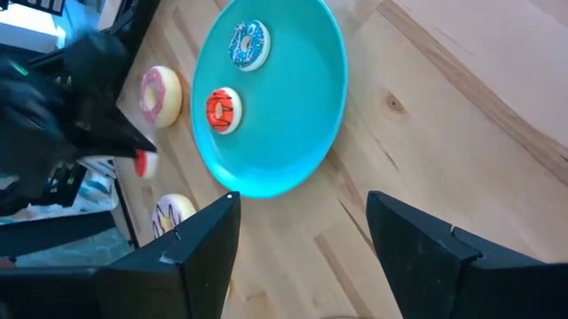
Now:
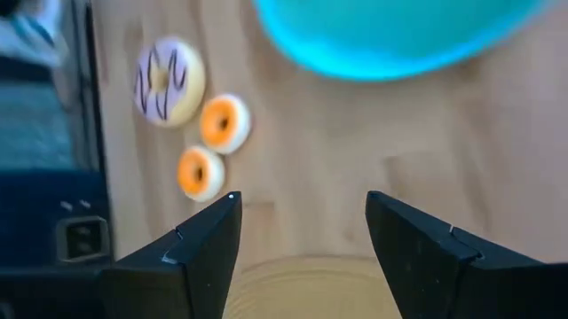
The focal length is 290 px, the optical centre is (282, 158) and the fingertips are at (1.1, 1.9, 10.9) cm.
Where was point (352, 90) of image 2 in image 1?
[281, 196]
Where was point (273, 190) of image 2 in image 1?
[261, 281]
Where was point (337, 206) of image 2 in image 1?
[302, 281]
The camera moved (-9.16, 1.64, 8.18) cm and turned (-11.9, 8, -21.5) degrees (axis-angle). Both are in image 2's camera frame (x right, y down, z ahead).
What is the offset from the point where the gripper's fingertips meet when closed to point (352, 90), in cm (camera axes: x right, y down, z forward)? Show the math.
In image 1: (281, 196)
Lens distortion: small
Without the rotation = (281, 196) rotated by (11.9, -8, 21.5) degrees = (238, 126)
Shift in x = 238 - 352 = -114 px
Pixels from centre = 238 - 282 = -44 px
Depth = (focal length * move right - pixels from centre * move ahead) / shift = (290 * (-9.16) - (-44) * 8.18) / (-114) = (-2656.4 - (-359.92)) / (-114) = -2296.48 / (-114) = 20.1 cm
Right of the camera = (x - centre x) * depth / focal length = (352 - 282) * 20.1 / 290 = 4.9 cm
Down from the camera = (y - centre y) * depth / focal length = (90 - 158) * 20.1 / 290 = -4.7 cm
From the fingertips = (right, down, depth) - fingertips = (4.9, -4.7, 20.1) - (1.1, 1.9, 10.9) = (3.8, -6.6, 9.2) cm
Would closing now pinch that exact spot? no
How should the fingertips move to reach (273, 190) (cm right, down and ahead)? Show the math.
In image 1: (261, 281)
Lens distortion: small
Without the rotation = (261, 281) rotated by (11.9, -8, 21.5) degrees = (191, 196)
Shift in x = 191 - 273 = -82 px
Pixels from centre = 191 - 282 = -91 px
Depth = (focal length * move right - pixels from centre * move ahead) / shift = (290 * (-9.16) - (-91) * 8.18) / (-82) = (-2656.4 - (-744.38)) / (-82) = -1912.02 / (-82) = 23.3 cm
Right of the camera = (x - centre x) * depth / focal length = (273 - 282) * 23.3 / 290 = -0.7 cm
Down from the camera = (y - centre y) * depth / focal length = (190 - 158) * 23.3 / 290 = 2.6 cm
From the fingertips = (right, down, depth) - fingertips = (-0.7, 2.6, 23.3) - (1.1, 1.9, 10.9) = (-1.8, 0.7, 12.4) cm
Would closing now pinch that exact spot? no
